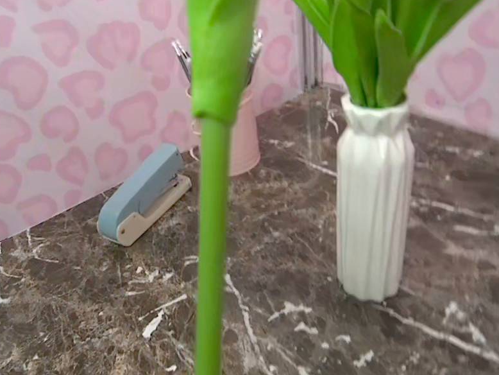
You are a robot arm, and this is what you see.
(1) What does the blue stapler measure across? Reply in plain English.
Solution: Maybe 6.4 cm.
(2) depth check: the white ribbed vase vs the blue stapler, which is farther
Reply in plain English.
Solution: The blue stapler is deeper.
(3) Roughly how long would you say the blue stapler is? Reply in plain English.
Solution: I'd guess 14.6 cm.
